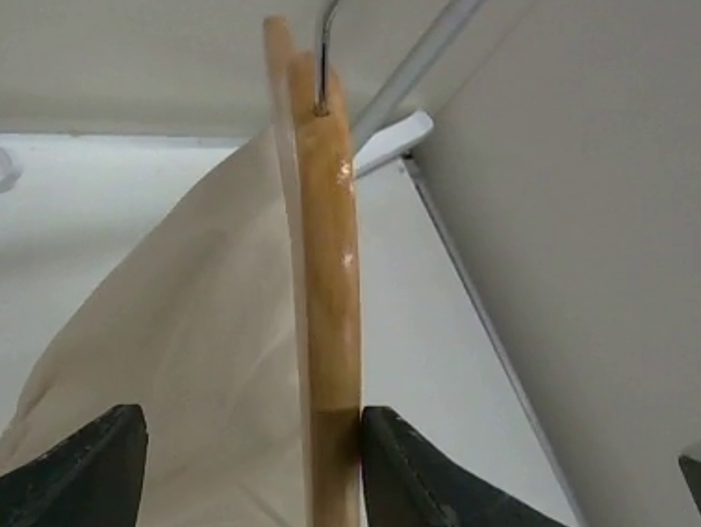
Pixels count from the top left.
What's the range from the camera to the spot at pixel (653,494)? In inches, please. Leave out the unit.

29.5

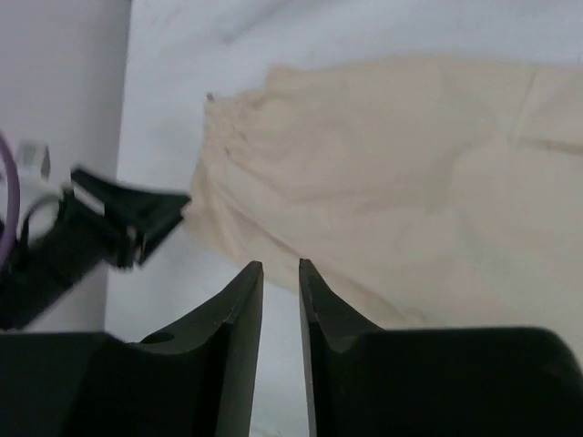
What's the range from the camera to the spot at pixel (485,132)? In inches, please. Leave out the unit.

13.3

